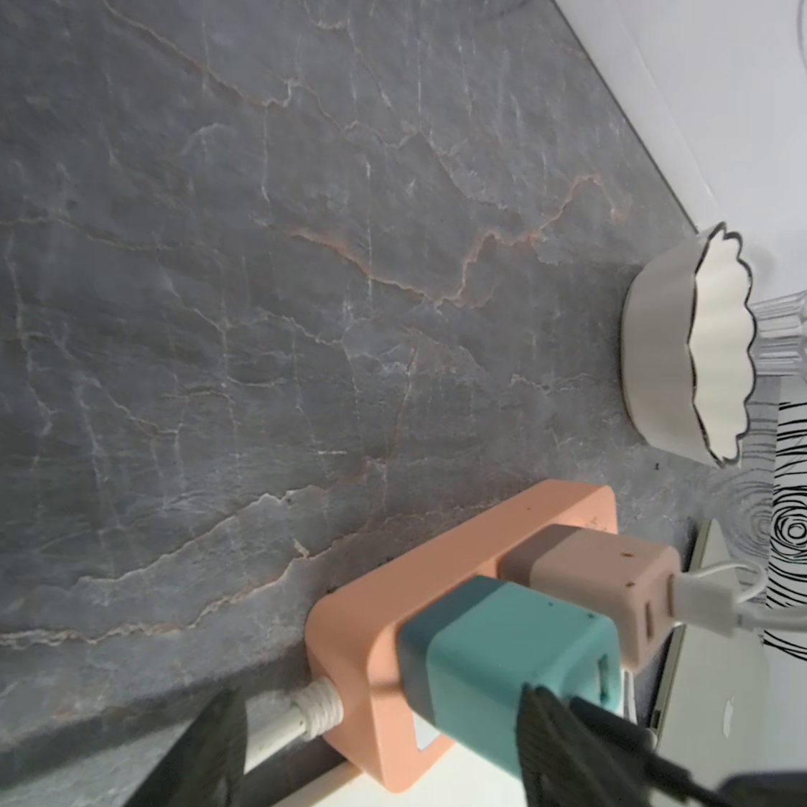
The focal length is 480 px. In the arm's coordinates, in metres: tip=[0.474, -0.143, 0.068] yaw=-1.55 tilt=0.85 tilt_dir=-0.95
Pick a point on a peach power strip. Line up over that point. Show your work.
Peach power strip: at (352, 657)
Spot straight below the gripper: (240, 620)
Gap right in the image ≈ 0.022 m
Gap up in the image ≈ -0.008 m
Image right, in the arm's axes = (cos(yaw), sin(yaw)) = (cos(-1.55), sin(-1.55)) = (0.021, -1.000)
Image up, in the arm's axes = (-sin(yaw), cos(yaw)) = (1.000, 0.021)
Move = gap right * image right + gap up * image up = 0.022 * (0.021, -1.000) + (-0.008) * (1.000, 0.021) = (-0.008, -0.022) m
Goal = tip + move = (0.474, -0.143) + (-0.008, -0.022) = (0.466, -0.165) m
Length of the move = sqrt((-0.008)^2 + (-0.022)^2) = 0.023 m
Already lined up (within 0.02 m)? 0.023 >= 0.02, so no
